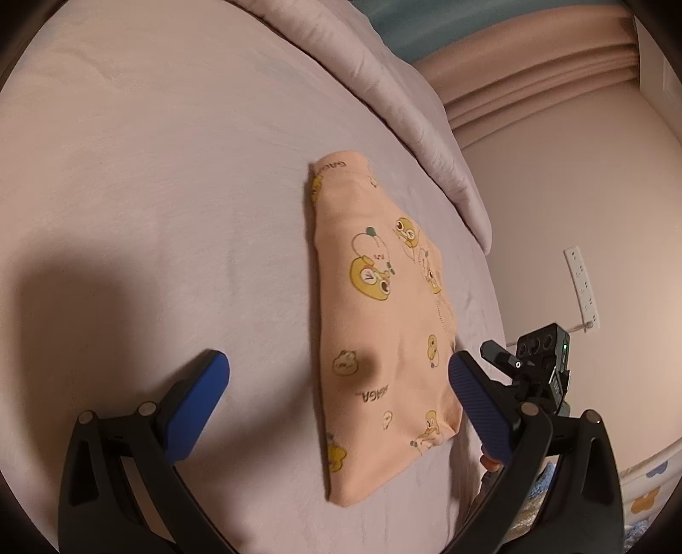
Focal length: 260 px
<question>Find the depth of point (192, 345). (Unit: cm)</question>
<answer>9.2 centimeters.</answer>
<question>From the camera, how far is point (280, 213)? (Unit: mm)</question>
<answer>154 millimeters.</answer>
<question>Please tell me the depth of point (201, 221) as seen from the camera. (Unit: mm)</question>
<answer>110 millimeters.</answer>
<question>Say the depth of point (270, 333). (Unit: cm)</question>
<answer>12.4 centimeters.</answer>
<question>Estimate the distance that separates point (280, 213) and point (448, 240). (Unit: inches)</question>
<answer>16.2 inches.</answer>
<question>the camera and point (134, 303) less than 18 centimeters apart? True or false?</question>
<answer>True.</answer>
